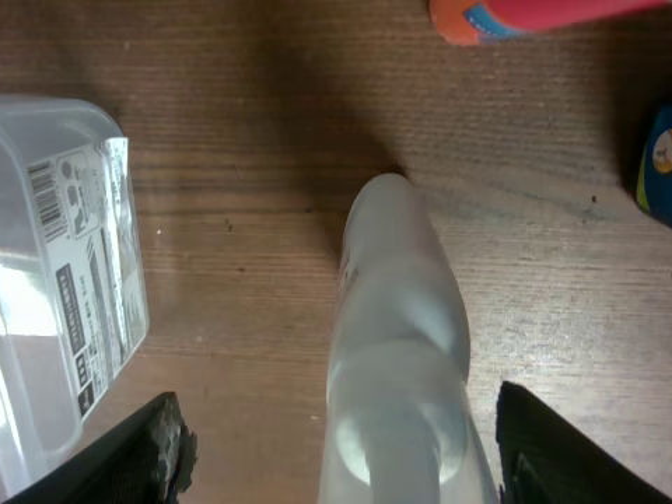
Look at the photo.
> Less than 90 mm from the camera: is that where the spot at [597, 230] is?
No
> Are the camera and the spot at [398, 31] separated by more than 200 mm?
No
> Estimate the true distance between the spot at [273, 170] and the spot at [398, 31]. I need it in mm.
Approx. 70 mm
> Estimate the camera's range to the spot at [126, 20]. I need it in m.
Approx. 0.166 m
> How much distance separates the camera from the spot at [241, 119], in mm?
Approx. 177 mm
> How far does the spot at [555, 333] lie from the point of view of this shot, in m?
Approx. 0.205 m
